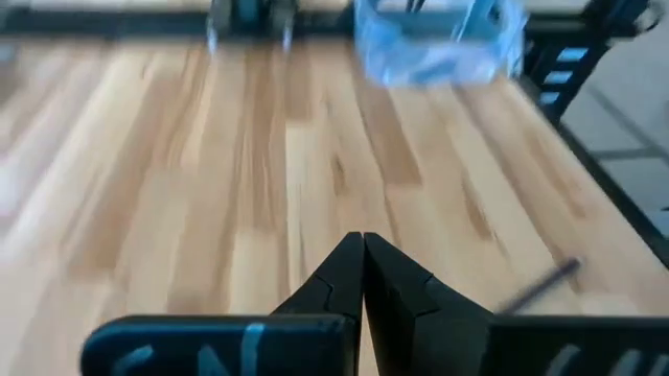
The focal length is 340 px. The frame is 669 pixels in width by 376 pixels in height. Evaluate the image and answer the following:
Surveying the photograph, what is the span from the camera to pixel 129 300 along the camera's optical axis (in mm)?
242

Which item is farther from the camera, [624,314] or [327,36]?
[327,36]

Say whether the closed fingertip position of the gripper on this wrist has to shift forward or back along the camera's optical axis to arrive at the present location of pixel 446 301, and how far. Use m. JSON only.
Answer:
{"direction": "back", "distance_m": 0.046}

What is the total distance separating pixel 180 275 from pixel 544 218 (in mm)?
319

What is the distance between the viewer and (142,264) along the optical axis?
0.26m

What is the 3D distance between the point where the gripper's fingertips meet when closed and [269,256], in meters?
0.18

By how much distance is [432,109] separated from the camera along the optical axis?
416 millimetres

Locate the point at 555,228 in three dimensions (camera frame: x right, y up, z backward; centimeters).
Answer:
(19.9, -3.4, -30.6)

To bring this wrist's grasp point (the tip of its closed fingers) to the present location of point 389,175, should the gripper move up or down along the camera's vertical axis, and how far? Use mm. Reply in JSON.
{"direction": "up", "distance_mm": 34}

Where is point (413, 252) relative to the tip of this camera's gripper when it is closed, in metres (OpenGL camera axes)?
(0.054, -0.032, -0.173)

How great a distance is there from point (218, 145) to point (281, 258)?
152mm

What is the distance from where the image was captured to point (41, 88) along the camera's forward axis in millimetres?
401

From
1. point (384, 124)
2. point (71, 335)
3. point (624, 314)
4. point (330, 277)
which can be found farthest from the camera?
point (384, 124)

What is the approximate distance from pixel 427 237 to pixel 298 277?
11.5 centimetres

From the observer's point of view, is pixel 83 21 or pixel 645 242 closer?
pixel 645 242

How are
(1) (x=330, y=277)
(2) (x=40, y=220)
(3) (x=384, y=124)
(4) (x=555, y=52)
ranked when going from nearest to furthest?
(1) (x=330, y=277) < (2) (x=40, y=220) < (3) (x=384, y=124) < (4) (x=555, y=52)

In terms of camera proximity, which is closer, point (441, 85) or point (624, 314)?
point (624, 314)

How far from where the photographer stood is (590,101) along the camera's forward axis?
76.65 inches

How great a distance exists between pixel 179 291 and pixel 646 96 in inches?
107.14

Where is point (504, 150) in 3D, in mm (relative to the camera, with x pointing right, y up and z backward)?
(186, 44, -373)

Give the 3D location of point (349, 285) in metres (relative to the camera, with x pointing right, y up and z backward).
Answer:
(0.003, -0.019, -0.069)

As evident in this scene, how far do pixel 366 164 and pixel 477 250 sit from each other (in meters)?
0.13

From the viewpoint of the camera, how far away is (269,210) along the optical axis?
0.30 metres

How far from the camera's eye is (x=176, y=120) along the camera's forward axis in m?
0.38

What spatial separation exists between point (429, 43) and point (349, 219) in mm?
259

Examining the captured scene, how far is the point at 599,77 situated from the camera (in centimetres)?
213.9

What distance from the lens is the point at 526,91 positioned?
452mm
